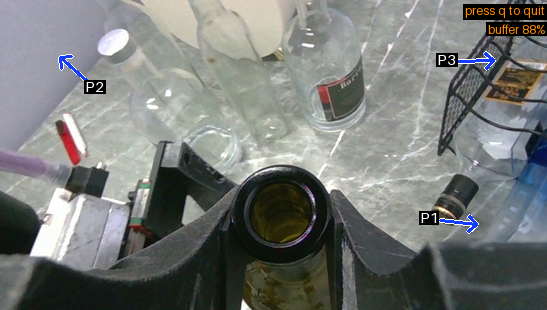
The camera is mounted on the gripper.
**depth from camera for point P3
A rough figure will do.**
46 cm

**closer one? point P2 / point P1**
point P1

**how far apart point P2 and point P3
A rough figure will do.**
71 cm

